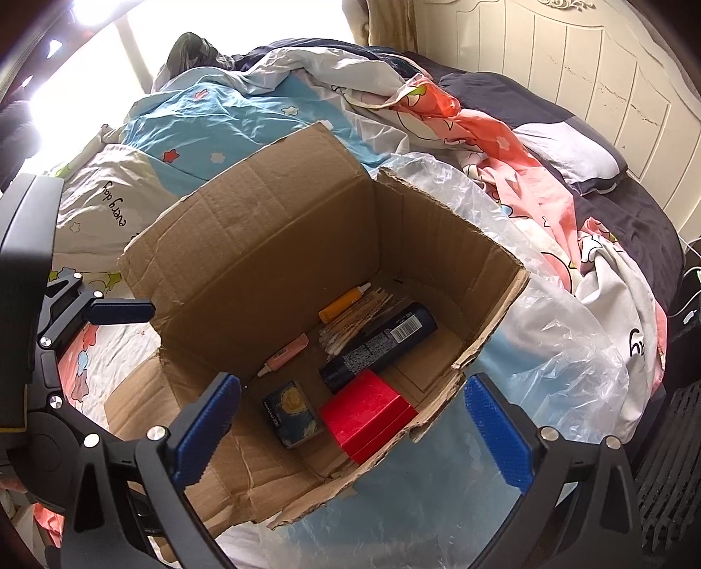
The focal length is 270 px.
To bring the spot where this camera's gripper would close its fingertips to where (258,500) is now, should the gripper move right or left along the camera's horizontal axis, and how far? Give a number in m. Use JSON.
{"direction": "left", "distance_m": 0.061}

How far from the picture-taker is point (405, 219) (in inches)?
9.83

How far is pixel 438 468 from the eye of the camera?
228 millimetres

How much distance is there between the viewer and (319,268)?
10.55 inches

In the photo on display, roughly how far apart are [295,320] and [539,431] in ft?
0.86

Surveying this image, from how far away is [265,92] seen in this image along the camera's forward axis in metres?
0.42

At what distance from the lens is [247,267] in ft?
0.67

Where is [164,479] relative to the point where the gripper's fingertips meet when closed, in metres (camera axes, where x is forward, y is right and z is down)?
(-0.084, -0.050, 0.010)

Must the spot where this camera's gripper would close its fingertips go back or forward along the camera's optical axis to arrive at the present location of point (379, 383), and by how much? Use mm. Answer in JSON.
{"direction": "forward", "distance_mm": 109}

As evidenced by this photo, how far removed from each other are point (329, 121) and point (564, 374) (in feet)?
1.79

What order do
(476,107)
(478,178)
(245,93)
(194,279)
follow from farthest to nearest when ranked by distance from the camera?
(476,107) > (245,93) > (478,178) > (194,279)

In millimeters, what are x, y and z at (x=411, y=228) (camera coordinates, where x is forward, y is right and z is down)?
(251, 59, -69)

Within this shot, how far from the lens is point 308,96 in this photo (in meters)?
0.42

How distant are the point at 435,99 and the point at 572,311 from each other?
1.604 feet

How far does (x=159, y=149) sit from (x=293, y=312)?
424 millimetres

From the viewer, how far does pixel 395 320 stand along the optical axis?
0.29 metres

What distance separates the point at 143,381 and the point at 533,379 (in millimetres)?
354

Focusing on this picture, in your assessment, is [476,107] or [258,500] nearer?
[258,500]

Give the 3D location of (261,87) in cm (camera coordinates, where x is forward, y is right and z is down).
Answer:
(41.3, -19.0, -44.8)

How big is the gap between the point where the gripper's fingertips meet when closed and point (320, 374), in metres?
0.16

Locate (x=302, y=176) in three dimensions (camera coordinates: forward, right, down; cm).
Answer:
(21.4, -4.3, -10.7)

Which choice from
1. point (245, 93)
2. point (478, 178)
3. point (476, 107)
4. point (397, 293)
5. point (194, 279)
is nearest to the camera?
point (194, 279)

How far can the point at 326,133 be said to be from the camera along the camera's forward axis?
0.737 ft

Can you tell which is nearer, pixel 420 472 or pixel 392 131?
pixel 420 472

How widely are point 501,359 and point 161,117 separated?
0.69 meters

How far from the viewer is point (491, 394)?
0.09 meters

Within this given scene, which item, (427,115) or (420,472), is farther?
(427,115)
